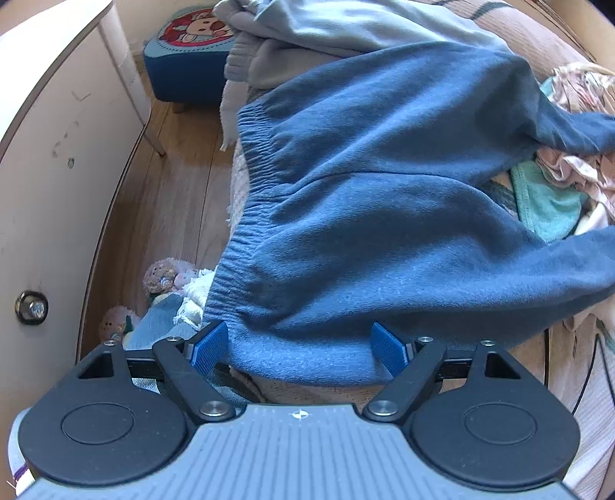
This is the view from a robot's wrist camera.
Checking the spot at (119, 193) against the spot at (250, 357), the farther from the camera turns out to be the spot at (119, 193).
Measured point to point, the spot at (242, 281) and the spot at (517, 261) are 21 cm apart.
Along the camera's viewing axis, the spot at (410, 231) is 17 cm out.
